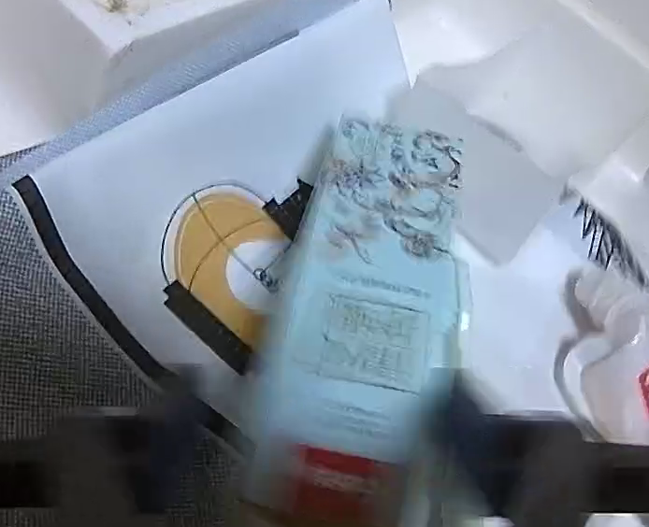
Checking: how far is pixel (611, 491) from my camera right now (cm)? Depth: 8.8 centimetres.
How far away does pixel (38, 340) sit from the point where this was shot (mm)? Looks like 159 millimetres.
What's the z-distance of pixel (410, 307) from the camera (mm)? It's 158 millimetres away.
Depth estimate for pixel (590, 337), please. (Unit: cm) Close to 23.1 centimetres.
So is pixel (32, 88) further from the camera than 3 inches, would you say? Yep
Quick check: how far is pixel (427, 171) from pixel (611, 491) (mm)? Around 125 millimetres, point to point.
